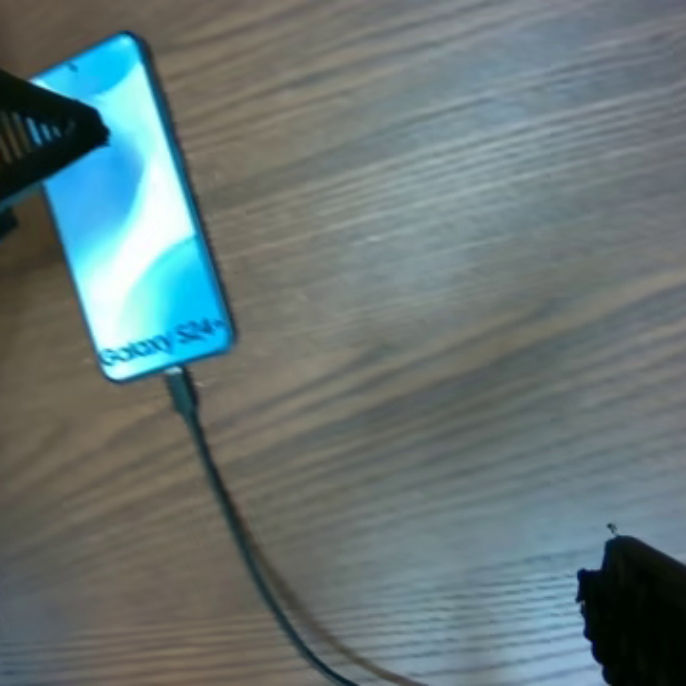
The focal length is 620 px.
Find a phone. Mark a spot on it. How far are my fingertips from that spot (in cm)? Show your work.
Where the fingertips would meet: pixel (299, 567), depth ~ 9.5 cm
Phone: pixel (122, 202), depth ~ 30.1 cm
Ahead = object depth - fingertip depth = 30.1 - 9.5 = 20.6 cm
Right of the fingertips ~ -8.7 cm
Down from the fingertips ~ -10.2 cm
Straight-line distance = sqrt(ahead**2 + right**2 + down**2) = sqrt(20.6**2 + (-8.7)**2 + (-10.2)**2) = 24.6 cm
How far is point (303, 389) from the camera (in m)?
0.296
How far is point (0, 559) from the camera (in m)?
0.360
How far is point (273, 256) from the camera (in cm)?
29.2
